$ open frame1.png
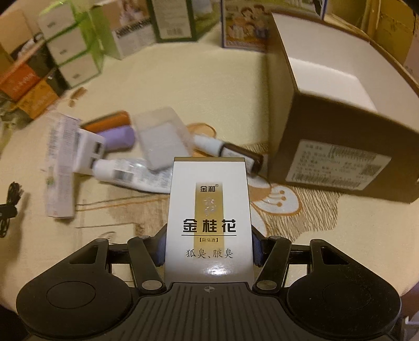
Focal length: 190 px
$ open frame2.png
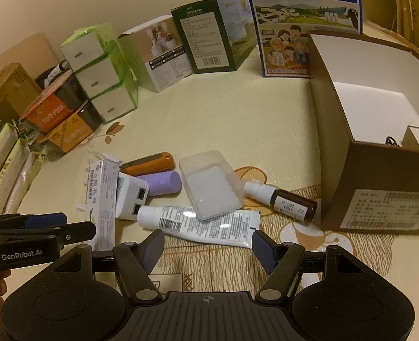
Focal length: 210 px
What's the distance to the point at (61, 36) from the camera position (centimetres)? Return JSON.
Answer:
{"result_cm": 91.3}
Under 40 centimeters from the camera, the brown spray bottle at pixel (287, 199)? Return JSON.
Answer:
{"result": true}
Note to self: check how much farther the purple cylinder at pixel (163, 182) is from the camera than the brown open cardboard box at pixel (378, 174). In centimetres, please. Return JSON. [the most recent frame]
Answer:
{"result_cm": 15.1}
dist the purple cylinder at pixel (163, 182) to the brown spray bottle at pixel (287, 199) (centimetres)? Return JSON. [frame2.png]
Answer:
{"result_cm": 15.1}
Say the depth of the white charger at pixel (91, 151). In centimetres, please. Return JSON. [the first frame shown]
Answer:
{"result_cm": 21.6}
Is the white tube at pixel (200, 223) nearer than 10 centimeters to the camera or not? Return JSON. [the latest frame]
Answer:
{"result": false}
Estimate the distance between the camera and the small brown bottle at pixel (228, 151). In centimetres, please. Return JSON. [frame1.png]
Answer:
{"result_cm": 21.3}
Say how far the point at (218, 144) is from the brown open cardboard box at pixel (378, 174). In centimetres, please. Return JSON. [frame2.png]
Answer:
{"result_cm": 23.7}
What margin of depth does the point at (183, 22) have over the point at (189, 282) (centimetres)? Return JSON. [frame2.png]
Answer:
{"result_cm": 23.9}
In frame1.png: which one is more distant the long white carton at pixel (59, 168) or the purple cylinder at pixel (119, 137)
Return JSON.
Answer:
{"result": "purple cylinder"}
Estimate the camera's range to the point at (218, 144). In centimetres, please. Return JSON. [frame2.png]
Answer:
{"result_cm": 32.2}
